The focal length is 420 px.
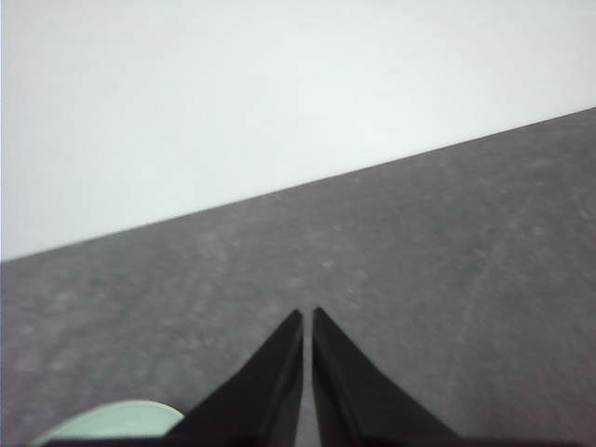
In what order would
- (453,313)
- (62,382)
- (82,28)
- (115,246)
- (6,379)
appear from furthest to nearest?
(115,246) → (82,28) → (6,379) → (62,382) → (453,313)

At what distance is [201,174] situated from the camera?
0.754 m

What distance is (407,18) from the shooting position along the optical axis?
62.4 cm

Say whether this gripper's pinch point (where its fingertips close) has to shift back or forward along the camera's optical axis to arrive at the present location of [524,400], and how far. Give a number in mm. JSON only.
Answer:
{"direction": "forward", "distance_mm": 163}

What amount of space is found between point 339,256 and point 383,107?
0.301 metres

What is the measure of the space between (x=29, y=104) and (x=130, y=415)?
0.595m

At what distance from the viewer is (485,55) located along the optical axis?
2.118 feet

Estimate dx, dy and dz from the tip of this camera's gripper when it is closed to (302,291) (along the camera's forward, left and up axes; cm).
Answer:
(34.9, 0.5, -4.8)

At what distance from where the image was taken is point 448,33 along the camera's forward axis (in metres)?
0.632

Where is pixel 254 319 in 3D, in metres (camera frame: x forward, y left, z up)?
(0.449, 0.054, -0.105)

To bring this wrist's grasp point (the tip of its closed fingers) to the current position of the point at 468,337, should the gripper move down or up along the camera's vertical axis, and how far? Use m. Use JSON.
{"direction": "down", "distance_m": 0.066}

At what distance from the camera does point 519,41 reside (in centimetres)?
63.4

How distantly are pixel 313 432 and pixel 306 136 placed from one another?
1.652 ft

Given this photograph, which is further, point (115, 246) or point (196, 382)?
point (115, 246)

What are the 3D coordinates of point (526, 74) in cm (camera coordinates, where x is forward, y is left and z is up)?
(65.6, -34.4, 23.1)

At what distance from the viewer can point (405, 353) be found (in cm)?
35.2

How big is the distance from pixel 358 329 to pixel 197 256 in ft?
1.036

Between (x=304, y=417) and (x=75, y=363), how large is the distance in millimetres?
295

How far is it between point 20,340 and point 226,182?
384 millimetres

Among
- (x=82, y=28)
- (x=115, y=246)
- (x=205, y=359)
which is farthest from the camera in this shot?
(x=115, y=246)

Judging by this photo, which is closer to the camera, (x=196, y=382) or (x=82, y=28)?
(x=196, y=382)

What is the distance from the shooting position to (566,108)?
0.680 meters

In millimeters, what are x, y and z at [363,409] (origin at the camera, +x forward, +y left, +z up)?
(73, -10, -32)

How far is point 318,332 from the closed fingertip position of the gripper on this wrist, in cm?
1.9

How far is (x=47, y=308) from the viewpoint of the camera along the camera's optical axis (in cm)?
61.1

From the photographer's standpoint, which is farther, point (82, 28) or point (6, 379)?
point (82, 28)

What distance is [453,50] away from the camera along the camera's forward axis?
2.111 feet
